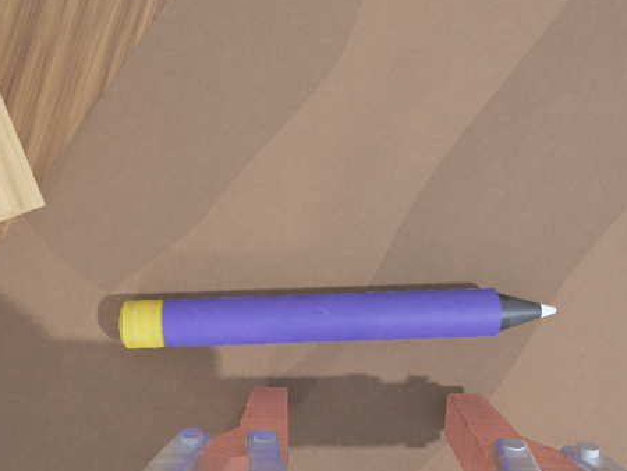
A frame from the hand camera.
In the actual world, the point at (612, 371) is how far from the point at (534, 365)? Answer: 2.0 centimeters.
Find the distance between the marker at (323, 318) and the camera. Answer: 16.0 centimeters.
distance from camera to the point at (392, 198)? Answer: 17.0 centimeters.
Please report the distance between the lens and the point at (238, 126). Answer: 16.6 centimeters.
Give me the range from the camera to the point at (457, 284). Answer: 17.3 centimeters.
Give me the depth of the point at (534, 365). Answer: 17.6 centimeters.
